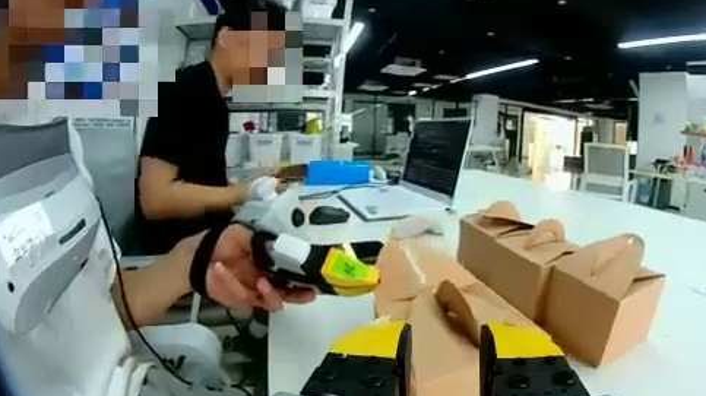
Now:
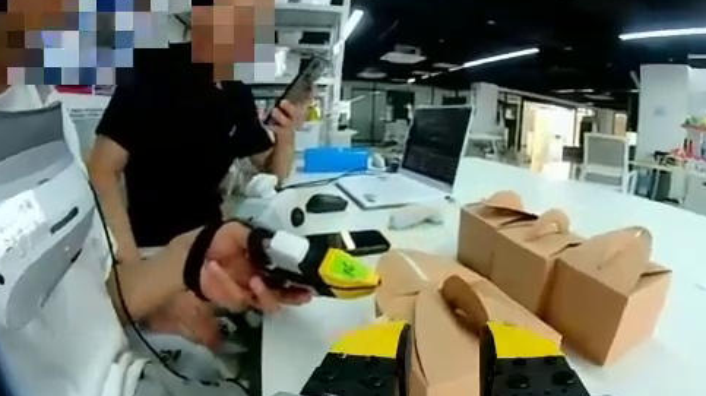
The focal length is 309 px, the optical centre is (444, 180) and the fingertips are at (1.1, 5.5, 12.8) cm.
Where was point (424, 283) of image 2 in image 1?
[421, 286]
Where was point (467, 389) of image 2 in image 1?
[466, 389]
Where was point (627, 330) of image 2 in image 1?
[620, 334]
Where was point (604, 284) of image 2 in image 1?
[596, 289]
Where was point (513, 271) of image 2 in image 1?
[510, 278]
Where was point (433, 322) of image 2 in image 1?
[426, 328]
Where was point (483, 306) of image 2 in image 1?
[471, 311]
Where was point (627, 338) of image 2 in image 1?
[621, 341]
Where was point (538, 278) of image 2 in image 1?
[534, 284]
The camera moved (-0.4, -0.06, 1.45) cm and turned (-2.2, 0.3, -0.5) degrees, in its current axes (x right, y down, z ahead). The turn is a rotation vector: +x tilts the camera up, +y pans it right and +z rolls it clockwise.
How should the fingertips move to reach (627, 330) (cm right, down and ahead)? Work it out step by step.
Same point in image 1: (620, 334)
Lens distortion: too large to triangulate
Depth ≈ 22.7 cm
Right of the camera ≈ 17.2 cm
Down from the camera ≈ 14.2 cm
From the fingertips = (right, down, depth) − fingertips = (17.2, 14.2, 22.7) − (1.1, 5.5, 12.8) = (16.1, 8.7, 9.9) cm
Between the fingers? no
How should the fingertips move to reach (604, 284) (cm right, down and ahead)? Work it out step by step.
Same point in image 1: (596, 289)
Lens distortion: too large to triangulate
Depth ≈ 23.8 cm
Right of the camera ≈ 14.3 cm
Down from the camera ≈ 9.3 cm
From the fingertips = (right, down, depth) − fingertips = (14.3, 9.3, 23.8) − (1.1, 5.5, 12.8) = (13.2, 3.8, 11.0) cm
Between the fingers? no
